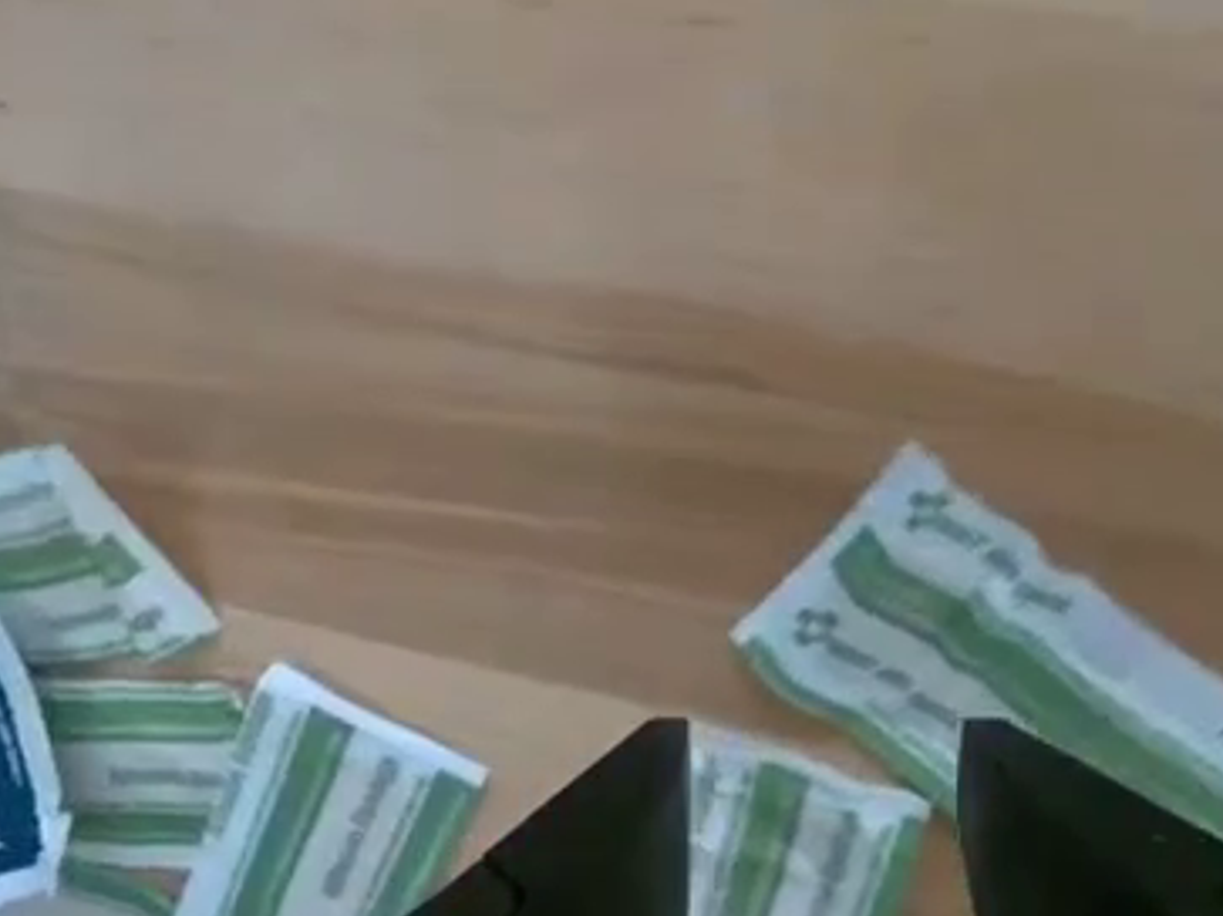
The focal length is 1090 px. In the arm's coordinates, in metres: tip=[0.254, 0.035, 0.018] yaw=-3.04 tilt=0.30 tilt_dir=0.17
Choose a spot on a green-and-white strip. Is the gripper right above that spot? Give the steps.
Green-and-white strip: pixel (345, 813)
Where the gripper would land: (886, 649)
Offset right in the picture ≈ -0.077 m
Offset up in the picture ≈ -0.035 m
Picture right, in the arm's axes = (cos(yaw), sin(yaw)) = (cos(-3.04), sin(-3.04)) = (-0.995, -0.101)
Picture up, in the arm's axes = (-sin(yaw), cos(yaw)) = (0.101, -0.995)
Move = offset right × picture right + offset up × picture up = -0.077 × (-0.995, -0.101) + (-0.035) × (0.101, -0.995) = (0.073, 0.043) m
New position = tip + move = (0.254, 0.035) + (0.073, 0.043) = (0.327, 0.078) m
Length of the move = √(0.073² + 0.043²) = 0.085 m
Lined up (within 0.02 m)? 0.085 ≥ 0.02, so no
